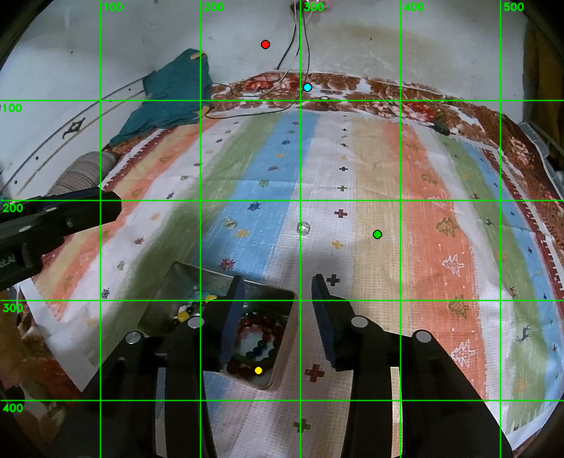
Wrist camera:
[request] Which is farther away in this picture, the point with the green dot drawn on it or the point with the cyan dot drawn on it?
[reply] The point with the cyan dot drawn on it
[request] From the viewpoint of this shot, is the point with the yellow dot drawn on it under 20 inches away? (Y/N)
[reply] Y
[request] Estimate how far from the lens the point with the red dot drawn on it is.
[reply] 28.3 inches
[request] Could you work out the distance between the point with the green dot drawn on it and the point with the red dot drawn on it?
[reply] 38.5 inches
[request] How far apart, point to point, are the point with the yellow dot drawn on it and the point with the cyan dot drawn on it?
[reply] 37.4 inches
